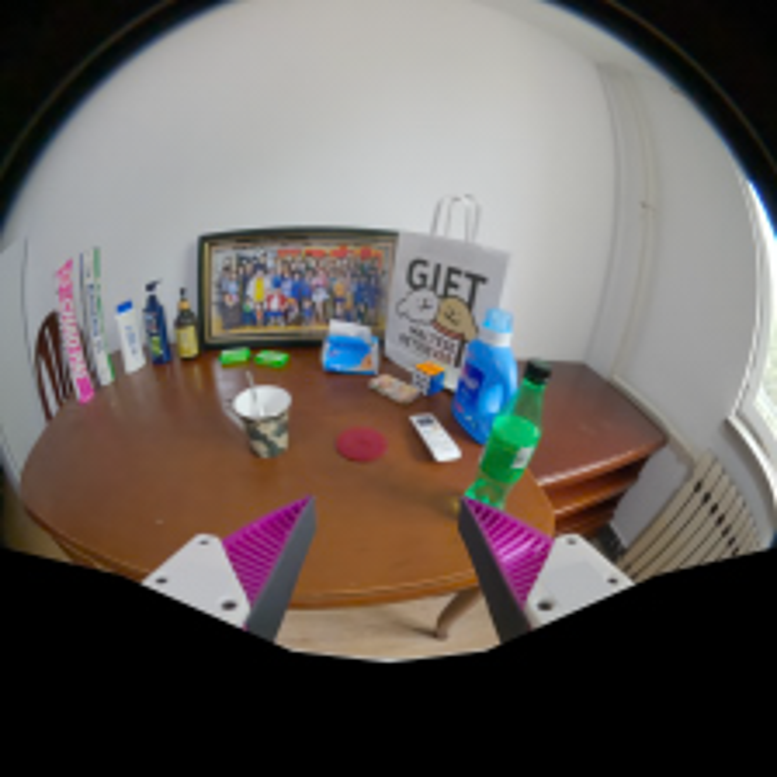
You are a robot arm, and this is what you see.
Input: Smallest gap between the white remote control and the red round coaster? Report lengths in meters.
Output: about 0.063 m
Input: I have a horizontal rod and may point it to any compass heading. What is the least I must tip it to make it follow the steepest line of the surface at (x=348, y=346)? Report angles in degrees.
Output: about 89°
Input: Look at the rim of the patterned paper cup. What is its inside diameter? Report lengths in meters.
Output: about 0.086 m
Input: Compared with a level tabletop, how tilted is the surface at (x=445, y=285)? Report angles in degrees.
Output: about 90°
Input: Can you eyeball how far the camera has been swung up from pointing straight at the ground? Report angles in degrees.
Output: about 60°
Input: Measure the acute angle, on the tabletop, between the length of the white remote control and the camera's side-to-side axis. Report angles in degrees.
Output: about 82°
